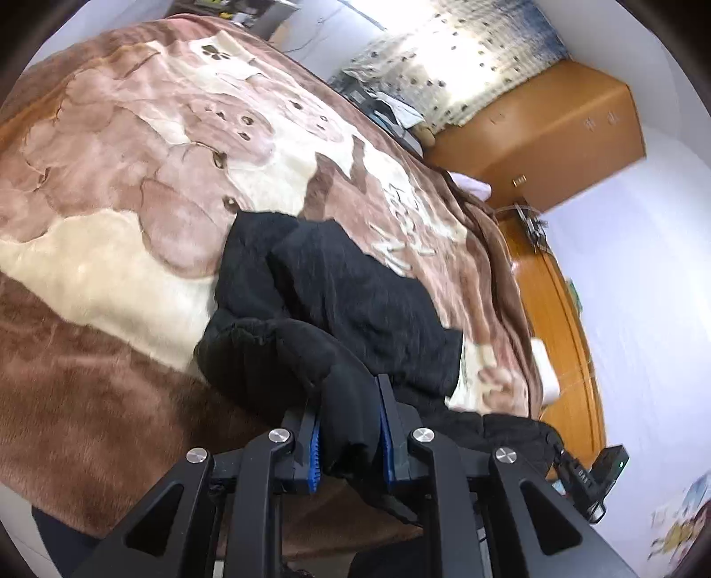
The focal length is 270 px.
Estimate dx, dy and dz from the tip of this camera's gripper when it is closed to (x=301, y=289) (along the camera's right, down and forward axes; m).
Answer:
(-0.062, -0.062, 0.208)

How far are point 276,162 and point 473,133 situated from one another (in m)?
1.57

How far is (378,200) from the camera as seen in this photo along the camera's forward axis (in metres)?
0.75

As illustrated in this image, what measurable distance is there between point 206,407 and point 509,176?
5.519 feet

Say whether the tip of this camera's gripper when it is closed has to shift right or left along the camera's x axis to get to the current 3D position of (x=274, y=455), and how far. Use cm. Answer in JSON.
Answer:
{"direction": "left", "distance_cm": 2.2}

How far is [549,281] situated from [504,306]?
19.96 inches

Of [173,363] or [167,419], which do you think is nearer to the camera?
[167,419]

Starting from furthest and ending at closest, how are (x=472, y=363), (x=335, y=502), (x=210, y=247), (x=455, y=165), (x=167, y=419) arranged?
(x=455, y=165)
(x=472, y=363)
(x=210, y=247)
(x=335, y=502)
(x=167, y=419)

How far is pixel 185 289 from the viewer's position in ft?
0.98

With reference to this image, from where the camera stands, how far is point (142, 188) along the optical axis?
0.917 feet

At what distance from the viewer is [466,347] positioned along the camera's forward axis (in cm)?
77.3

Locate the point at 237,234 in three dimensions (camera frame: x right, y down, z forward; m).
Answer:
(-0.159, -0.107, 0.346)

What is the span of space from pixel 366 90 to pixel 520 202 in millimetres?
1237

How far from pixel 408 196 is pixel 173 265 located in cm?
86.3

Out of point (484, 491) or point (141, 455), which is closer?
point (484, 491)

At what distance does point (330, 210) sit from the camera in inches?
22.63

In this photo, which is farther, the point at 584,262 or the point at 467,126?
the point at 467,126

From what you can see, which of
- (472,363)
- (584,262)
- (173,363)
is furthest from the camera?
(584,262)

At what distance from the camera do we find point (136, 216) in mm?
268

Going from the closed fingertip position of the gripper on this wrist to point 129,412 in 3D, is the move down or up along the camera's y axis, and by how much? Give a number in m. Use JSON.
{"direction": "down", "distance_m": 0.060}

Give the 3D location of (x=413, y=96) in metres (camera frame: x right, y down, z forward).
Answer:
(0.459, -1.594, 1.529)

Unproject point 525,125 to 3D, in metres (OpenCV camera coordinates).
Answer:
(0.992, -1.065, 1.055)

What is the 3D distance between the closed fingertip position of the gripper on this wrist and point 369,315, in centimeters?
24.4

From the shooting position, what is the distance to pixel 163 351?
257mm

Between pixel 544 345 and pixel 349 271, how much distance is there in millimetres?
1142

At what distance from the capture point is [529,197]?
4.329ft

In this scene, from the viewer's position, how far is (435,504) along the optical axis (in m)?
0.05
